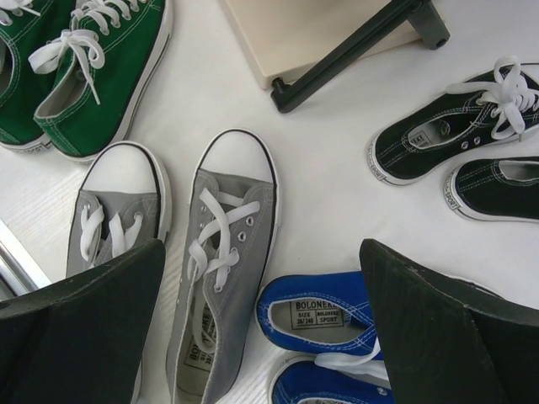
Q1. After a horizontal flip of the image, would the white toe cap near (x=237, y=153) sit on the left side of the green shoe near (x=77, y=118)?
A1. yes

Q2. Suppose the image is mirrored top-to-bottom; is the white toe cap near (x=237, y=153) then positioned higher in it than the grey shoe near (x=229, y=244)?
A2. no

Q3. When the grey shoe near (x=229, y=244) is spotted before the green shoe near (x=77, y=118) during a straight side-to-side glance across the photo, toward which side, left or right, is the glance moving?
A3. left

